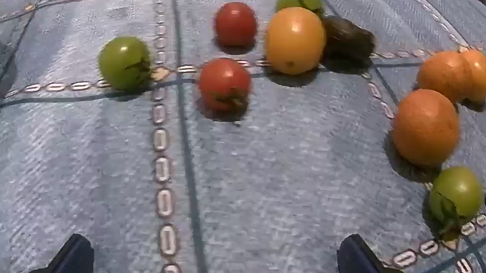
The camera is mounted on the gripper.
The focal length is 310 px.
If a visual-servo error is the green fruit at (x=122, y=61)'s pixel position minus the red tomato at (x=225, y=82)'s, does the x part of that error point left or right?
left
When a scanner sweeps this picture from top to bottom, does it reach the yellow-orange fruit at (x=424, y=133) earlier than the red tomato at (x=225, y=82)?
no
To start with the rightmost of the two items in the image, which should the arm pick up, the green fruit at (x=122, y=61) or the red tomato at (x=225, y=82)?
the red tomato
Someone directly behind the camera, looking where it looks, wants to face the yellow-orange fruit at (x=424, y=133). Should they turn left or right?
right
